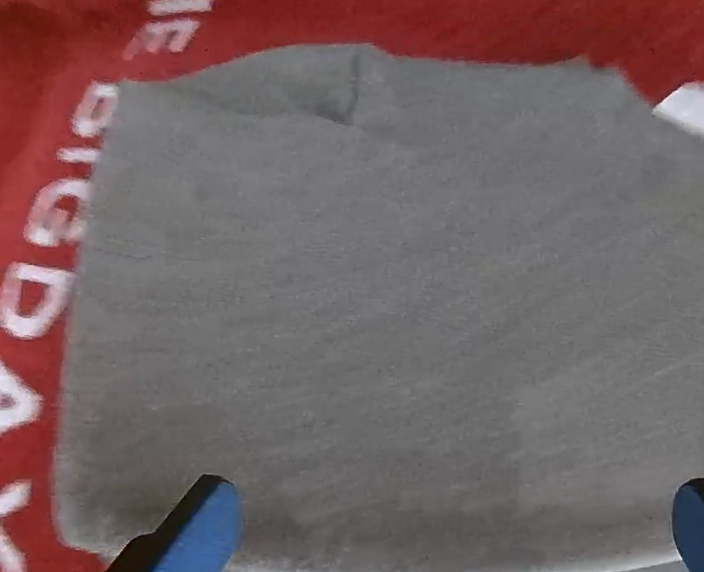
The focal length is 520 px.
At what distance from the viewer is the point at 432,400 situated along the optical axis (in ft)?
0.493

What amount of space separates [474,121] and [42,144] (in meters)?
0.178

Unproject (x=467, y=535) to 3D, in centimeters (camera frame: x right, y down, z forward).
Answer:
(3.0, 6.9, 13.2)

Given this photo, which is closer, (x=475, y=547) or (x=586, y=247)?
(x=475, y=547)

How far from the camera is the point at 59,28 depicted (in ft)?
0.698

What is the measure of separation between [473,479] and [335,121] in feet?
0.415

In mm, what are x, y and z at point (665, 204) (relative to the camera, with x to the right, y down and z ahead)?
(129, -37, 192)

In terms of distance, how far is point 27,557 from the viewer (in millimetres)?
127

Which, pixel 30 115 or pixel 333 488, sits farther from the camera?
pixel 30 115

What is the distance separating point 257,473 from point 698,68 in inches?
9.63

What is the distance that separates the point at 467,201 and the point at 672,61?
12.8 centimetres

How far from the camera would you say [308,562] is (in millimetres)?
127

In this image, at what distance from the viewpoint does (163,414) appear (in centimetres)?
14.1

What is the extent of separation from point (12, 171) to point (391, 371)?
179 millimetres

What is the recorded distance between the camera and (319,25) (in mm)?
211

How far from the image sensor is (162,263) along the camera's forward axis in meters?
0.157

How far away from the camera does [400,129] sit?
18.4 centimetres

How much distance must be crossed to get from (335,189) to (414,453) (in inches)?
3.44

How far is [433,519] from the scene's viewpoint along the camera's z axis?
0.441ft

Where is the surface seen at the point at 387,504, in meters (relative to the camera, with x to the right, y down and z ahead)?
(0.008, 0.059, 0.136)
